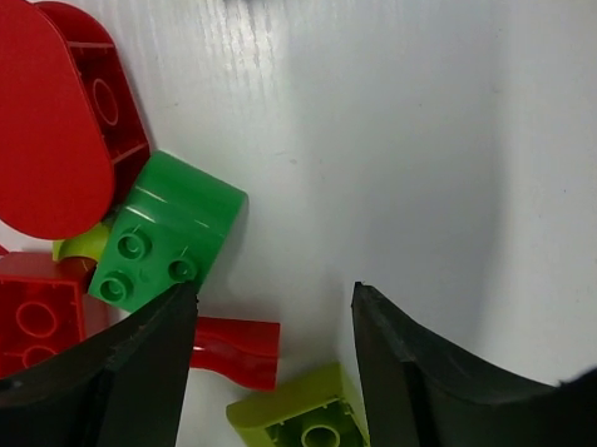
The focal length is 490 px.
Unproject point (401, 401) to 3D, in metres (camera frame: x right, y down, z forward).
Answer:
(0.018, 0.031, 0.086)

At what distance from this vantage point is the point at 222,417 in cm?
18.8

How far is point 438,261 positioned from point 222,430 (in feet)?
0.348

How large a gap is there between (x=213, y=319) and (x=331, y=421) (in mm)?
54

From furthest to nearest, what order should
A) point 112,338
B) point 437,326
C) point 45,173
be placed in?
point 437,326 > point 45,173 > point 112,338

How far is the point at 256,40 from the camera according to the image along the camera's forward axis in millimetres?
144

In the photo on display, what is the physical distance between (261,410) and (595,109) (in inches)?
5.69

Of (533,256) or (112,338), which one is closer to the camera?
(112,338)

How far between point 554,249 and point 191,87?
128 millimetres

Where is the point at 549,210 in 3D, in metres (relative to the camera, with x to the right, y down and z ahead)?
(0.081, -0.004, 0.158)

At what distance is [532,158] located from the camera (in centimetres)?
15.3

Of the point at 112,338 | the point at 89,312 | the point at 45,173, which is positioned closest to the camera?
the point at 112,338

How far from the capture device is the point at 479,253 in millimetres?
164

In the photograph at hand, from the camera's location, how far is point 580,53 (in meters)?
0.143

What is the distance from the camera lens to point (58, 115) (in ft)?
0.400

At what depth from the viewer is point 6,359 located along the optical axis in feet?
0.509

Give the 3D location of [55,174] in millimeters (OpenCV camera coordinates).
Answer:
(-63, -13, 127)

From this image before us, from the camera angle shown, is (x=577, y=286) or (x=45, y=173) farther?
(x=577, y=286)

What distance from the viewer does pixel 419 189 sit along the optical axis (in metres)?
0.157

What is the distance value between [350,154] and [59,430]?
11.3 centimetres

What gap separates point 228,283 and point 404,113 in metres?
0.080

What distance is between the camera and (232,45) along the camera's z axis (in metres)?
0.145

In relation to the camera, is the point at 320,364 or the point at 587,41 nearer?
the point at 587,41
